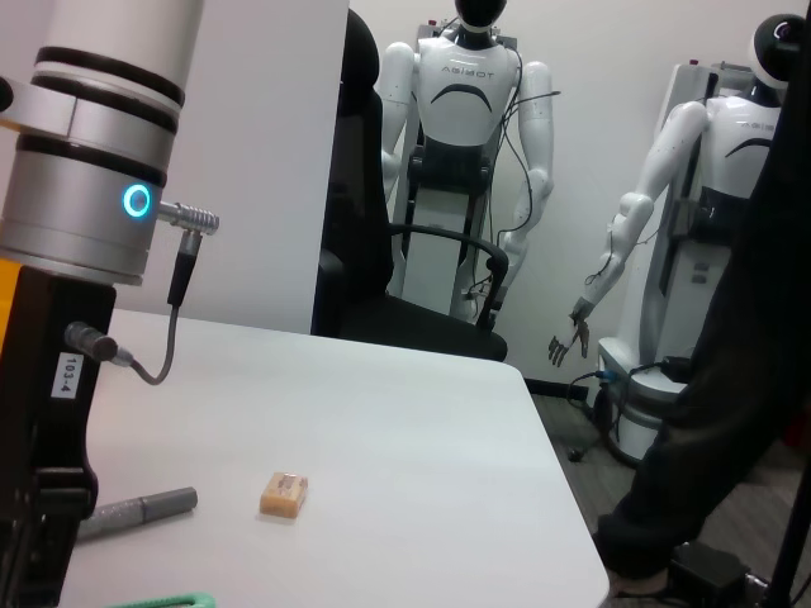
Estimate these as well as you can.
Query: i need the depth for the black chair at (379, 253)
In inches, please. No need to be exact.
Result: That's 81in.
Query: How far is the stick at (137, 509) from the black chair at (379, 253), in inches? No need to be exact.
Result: Close to 66in.
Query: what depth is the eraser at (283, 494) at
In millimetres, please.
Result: It's about 459mm away.
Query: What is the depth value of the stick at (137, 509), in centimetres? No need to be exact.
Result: Maybe 43cm.
